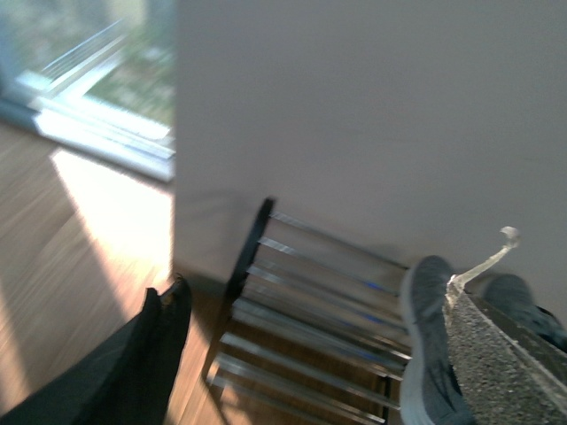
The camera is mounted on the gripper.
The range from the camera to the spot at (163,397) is 0.082m.
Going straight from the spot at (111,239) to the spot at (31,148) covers 0.461m.
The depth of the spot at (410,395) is 0.436m.
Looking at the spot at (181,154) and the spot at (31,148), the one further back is the spot at (31,148).
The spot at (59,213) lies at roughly 0.995m from the camera.
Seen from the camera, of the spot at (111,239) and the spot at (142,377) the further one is the spot at (111,239).
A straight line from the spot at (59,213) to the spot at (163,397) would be 1.097m long.
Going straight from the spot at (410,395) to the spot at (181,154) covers 0.502m.
